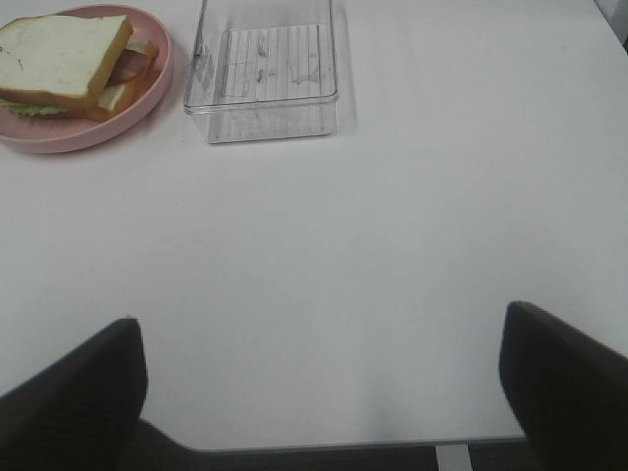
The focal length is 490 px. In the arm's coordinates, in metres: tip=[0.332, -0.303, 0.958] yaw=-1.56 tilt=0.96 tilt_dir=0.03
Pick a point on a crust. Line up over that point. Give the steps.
Crust: pixel (75, 102)
Going straight down, the gripper lands at: (314, 469)
Error right in the image ~ -0.212 m
Error up in the image ~ 0.292 m
Image right, in the arm's axes = (cos(yaw), sin(yaw)) = (cos(-1.56), sin(-1.56)) = (0.011, -1.000)
Image up, in the arm's axes = (-sin(yaw), cos(yaw)) = (1.000, 0.011)
Move = error right * image right + error up * image up = -0.212 * (0.011, -1.000) + 0.292 * (1.000, 0.011) = (0.290, 0.215) m
New position = tip + move = (0.332, -0.303) + (0.290, 0.215) = (0.622, -0.088) m
Distance to move = sqrt(0.290**2 + 0.215**2) = 0.361 m
Lined up already (within 0.02 m)? 0.361 >= 0.02, so no
